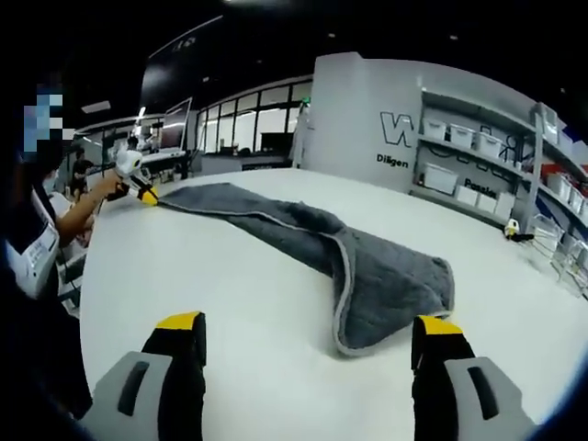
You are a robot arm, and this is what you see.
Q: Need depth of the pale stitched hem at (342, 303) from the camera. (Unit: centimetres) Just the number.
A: 17
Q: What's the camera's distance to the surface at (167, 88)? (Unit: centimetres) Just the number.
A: 343
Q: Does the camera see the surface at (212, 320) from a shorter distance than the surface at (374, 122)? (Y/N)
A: Y
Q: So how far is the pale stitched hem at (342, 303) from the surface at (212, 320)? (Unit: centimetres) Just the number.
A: 13
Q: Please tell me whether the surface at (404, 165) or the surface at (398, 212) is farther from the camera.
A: surface at (404, 165)
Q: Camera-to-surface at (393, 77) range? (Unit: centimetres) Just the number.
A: 189
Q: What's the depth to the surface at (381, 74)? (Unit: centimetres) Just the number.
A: 196
